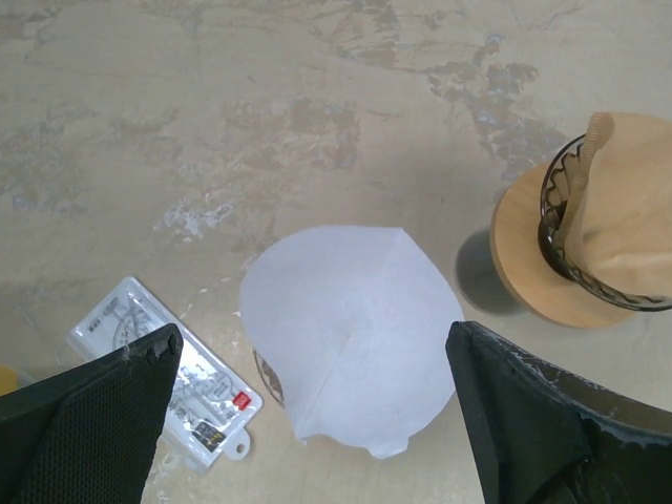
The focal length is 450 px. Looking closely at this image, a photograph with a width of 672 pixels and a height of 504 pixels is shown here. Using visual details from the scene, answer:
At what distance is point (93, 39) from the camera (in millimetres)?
490

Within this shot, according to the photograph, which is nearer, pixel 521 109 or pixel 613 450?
pixel 613 450

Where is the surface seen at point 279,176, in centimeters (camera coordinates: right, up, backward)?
(-5.6, 7.6, -45.9)

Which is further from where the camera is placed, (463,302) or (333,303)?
(463,302)

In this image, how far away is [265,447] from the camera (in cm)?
39.9

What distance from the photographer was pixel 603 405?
0.083 metres

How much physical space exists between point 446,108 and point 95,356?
42.6 centimetres

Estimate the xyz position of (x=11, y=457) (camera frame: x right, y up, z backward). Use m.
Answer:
(-0.053, -0.034, -0.074)

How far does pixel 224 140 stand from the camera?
18.39 inches

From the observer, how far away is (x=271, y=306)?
21.8 cm

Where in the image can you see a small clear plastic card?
[210,391]

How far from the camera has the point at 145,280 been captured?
429mm

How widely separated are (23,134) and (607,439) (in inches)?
21.71

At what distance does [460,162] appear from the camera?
18.53 inches

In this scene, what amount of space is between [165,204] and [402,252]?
0.998 ft

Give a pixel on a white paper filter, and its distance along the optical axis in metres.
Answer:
[352, 326], 0.220 metres

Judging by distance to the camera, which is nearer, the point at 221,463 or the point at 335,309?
the point at 335,309

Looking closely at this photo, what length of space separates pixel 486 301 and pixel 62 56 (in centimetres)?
51.0

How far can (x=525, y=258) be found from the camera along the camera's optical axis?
30.2 centimetres
